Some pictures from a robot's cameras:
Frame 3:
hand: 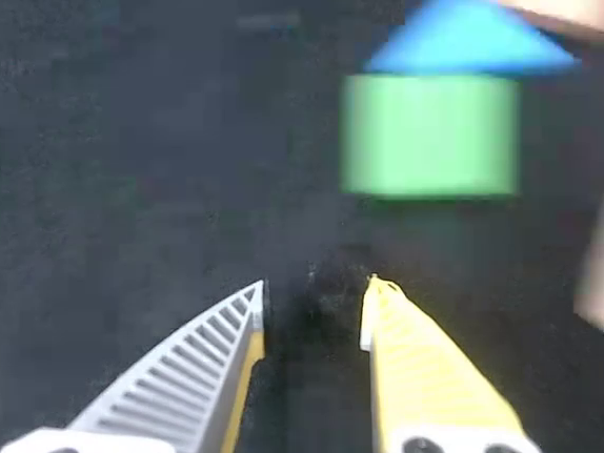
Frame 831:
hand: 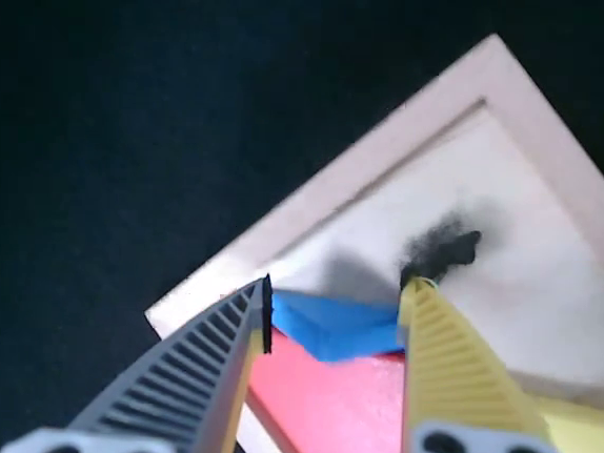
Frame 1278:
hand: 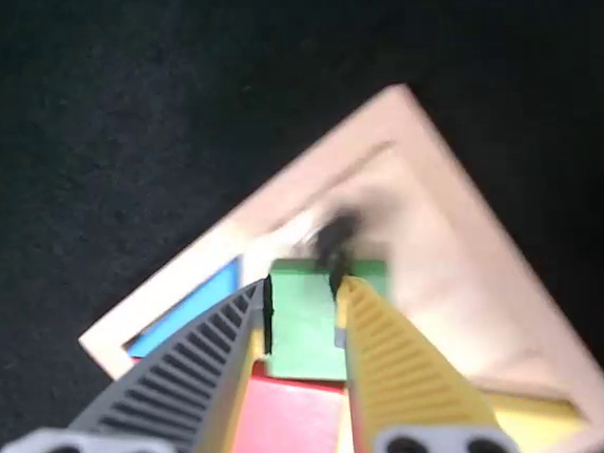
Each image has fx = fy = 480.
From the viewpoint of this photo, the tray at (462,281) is 13 centimeters away.
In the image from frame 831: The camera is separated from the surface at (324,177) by 12 centimeters.
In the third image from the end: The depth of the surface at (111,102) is 14 centimeters.
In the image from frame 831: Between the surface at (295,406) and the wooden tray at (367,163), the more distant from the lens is the surface at (295,406).
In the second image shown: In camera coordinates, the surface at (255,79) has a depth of 12 centimeters.
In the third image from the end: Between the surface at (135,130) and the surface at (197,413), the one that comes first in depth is the surface at (197,413).
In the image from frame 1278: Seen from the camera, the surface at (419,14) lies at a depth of 11 centimeters.
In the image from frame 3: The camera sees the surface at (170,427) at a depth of 8 centimeters.
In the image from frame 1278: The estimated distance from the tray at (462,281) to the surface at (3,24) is 14 centimeters.
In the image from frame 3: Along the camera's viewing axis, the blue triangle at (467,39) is 15 centimeters out.
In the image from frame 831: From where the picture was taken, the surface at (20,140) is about 14 centimeters away.
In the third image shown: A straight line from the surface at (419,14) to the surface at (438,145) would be 3 centimeters long.
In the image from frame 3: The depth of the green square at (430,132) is 14 centimeters.
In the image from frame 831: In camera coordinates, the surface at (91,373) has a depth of 15 centimeters.
